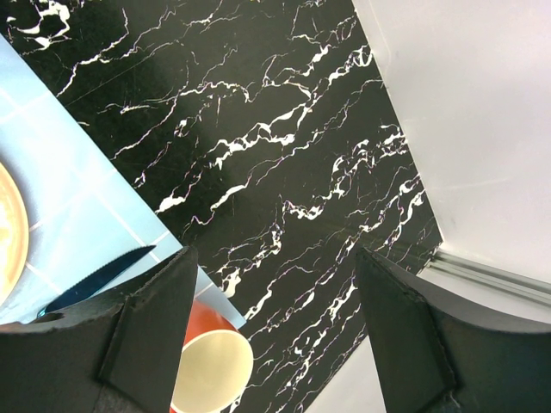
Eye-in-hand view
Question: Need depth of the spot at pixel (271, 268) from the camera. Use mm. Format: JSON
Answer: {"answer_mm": 439}

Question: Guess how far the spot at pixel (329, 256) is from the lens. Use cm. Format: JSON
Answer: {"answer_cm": 48.9}

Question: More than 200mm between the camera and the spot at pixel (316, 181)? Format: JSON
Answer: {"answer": true}

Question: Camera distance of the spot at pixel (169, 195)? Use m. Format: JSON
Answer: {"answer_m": 0.355}

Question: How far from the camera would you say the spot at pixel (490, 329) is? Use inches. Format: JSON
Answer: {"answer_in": 2.3}

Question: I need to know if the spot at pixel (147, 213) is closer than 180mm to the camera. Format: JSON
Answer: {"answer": false}

